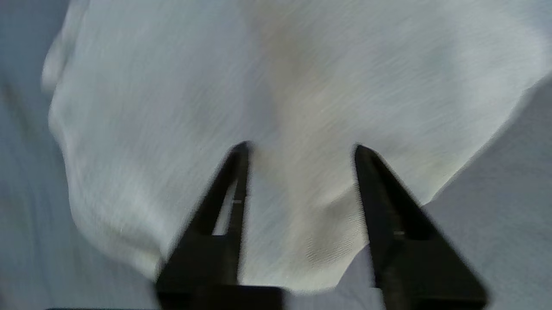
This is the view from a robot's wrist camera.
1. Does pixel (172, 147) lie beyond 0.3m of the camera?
No
